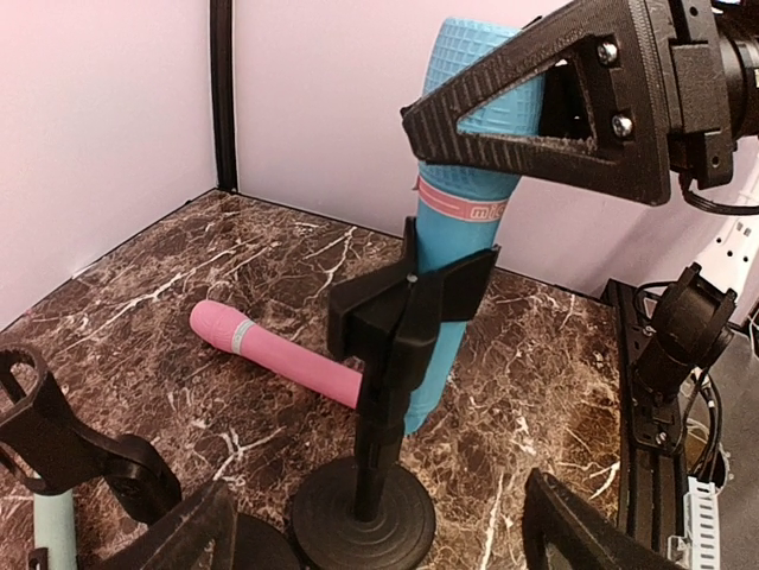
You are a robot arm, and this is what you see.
In this image, the blue microphone at column 463, row 201 sits on the gripper's right.
From the end effector fingertips to the pink microphone at column 217, row 323 it is 324 millimeters.
On the wrist cam picture, the black stand at column 362, row 511 is away from where the fingers aim, vertically, by 148 millimeters down.
Per the wrist feed, pointing the jaws at the blue microphone at column 463, row 201 needs a move up.
The forward offset of the blue microphone at column 463, row 201 from the gripper's fingertips along the tool axis is 72 millimeters.
